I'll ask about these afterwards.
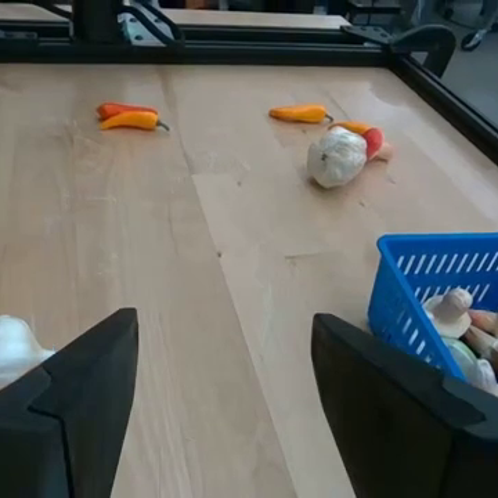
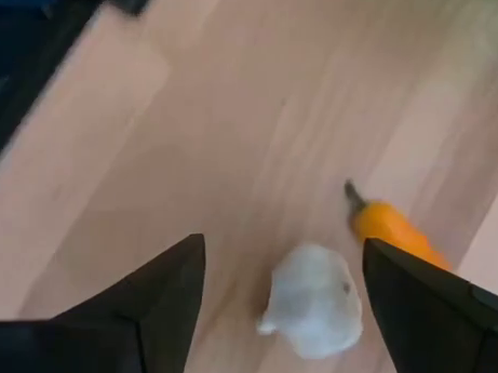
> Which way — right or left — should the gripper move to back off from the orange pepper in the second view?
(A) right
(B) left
(B)
